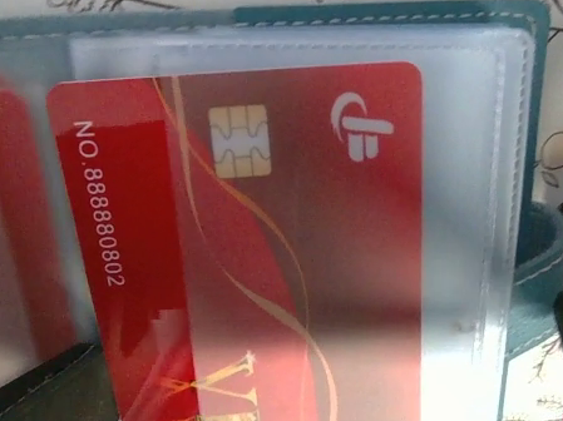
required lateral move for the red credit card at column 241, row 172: Left.
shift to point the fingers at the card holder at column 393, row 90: Right: 0.6 cm, up: 4.8 cm.
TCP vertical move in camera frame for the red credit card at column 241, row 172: Up.
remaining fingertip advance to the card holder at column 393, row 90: 0.9 cm.
